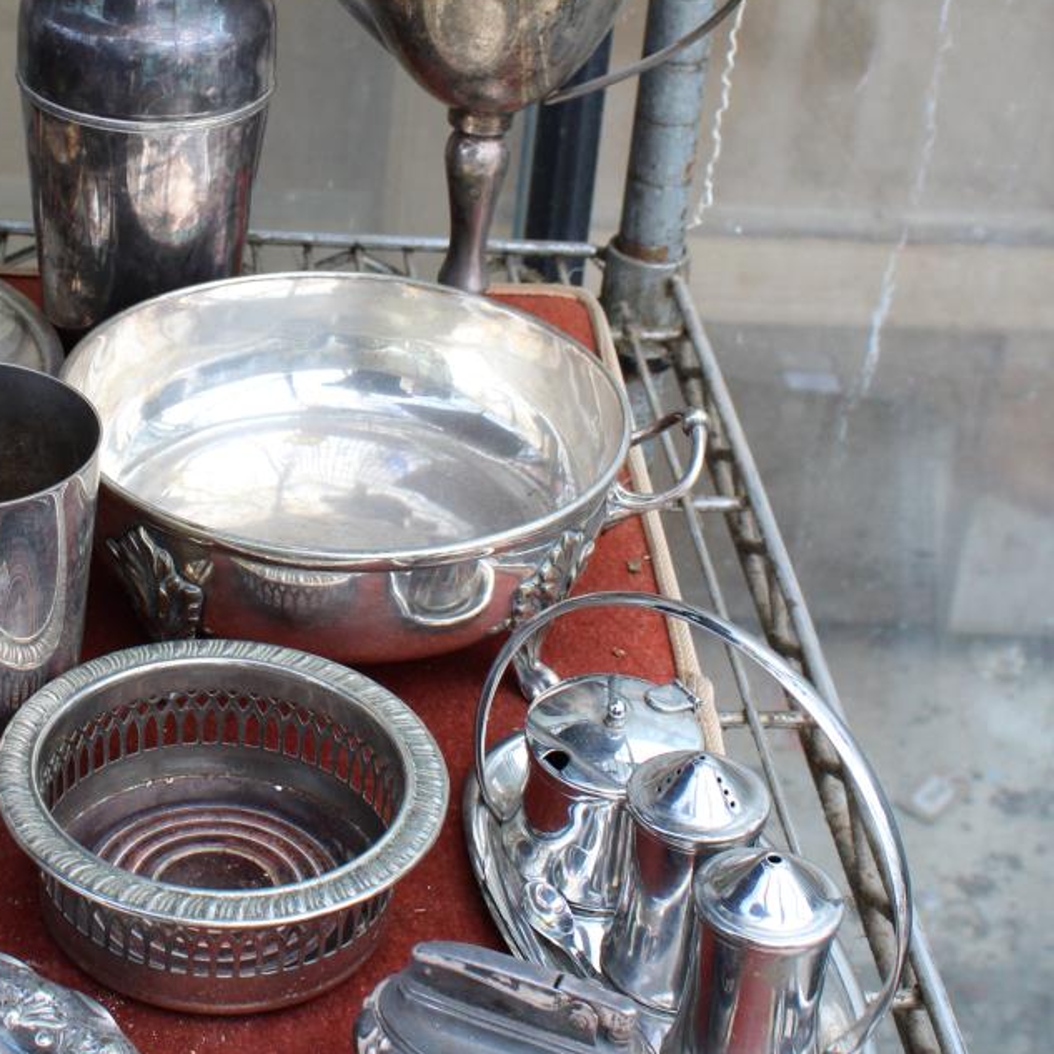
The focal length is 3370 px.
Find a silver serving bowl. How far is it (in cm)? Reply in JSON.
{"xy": [350, 462], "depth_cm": 120.1}
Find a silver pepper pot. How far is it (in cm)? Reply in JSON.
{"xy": [760, 988], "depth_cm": 95.2}
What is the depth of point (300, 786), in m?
1.049
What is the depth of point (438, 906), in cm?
103.5
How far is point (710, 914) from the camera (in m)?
0.952
